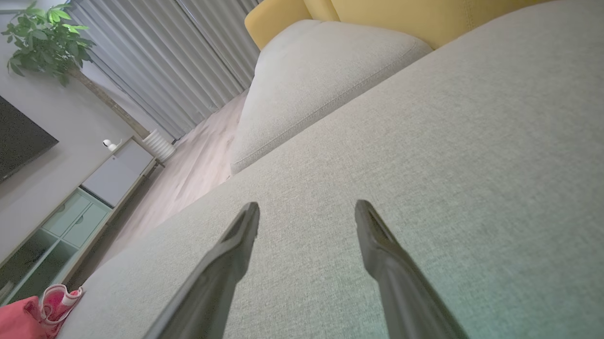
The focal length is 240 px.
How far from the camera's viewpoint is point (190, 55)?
3.360 meters

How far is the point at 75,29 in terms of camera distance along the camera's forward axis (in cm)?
255.1

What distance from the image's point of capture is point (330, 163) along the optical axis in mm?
263

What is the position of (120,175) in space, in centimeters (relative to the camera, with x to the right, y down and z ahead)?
(-178.7, 5.5, 232.9)

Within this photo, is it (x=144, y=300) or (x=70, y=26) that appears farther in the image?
(x=70, y=26)

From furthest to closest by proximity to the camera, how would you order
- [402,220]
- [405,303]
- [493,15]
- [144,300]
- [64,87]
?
[64,87] → [493,15] → [144,300] → [402,220] → [405,303]

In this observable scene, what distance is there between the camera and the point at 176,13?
3102 millimetres

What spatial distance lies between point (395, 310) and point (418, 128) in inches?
7.92

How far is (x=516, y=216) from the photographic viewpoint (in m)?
0.131

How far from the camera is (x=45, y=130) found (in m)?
2.179

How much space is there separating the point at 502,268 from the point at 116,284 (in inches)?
19.21

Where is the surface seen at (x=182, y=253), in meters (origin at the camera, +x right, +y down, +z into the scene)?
(-0.158, 0.110, 0.304)

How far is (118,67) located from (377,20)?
389.1 cm

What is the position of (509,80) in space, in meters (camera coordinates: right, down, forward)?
(0.185, -0.080, 0.212)

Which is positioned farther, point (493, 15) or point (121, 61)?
point (121, 61)

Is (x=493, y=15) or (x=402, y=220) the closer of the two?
(x=402, y=220)

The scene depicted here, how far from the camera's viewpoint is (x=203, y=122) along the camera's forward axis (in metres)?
3.715

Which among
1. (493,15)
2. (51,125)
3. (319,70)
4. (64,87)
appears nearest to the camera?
(493,15)

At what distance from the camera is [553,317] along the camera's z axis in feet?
0.311

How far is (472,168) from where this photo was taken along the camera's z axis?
6.58 inches

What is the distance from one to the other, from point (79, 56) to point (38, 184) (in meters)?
1.455

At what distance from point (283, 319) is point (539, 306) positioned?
5.69 inches

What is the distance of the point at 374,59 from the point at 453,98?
344 mm
